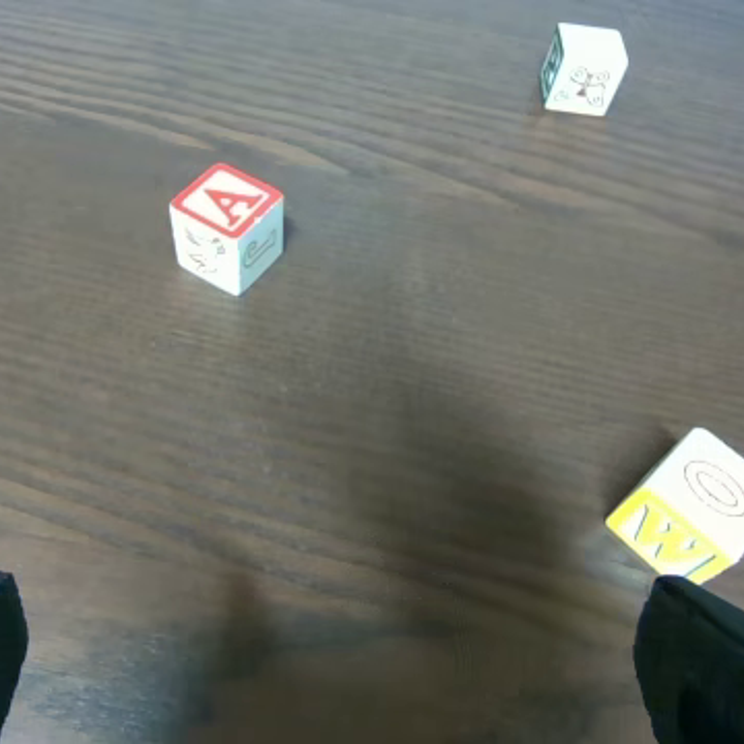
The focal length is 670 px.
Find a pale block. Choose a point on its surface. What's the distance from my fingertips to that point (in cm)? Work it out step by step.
Where the fingertips would meet: at (319, 610), depth ≈ 9.5 cm
Pale block: at (583, 69), depth ≈ 31.0 cm
Ahead = object depth − fingertip depth = 31.0 − 9.5 = 21.5 cm
Right of the fingertips ≈ 12.1 cm
Down from the fingertips ≈ -17.5 cm
Straight-line distance = √(ahead² + right² + down²) = √(21.5² + 12.1² + (-17.5)²) = 30.2 cm
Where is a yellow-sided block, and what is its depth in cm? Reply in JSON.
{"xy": [654, 528], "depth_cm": 19.2}
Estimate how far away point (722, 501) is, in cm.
18.5
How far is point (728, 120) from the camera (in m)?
0.338
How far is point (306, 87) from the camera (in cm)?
32.5
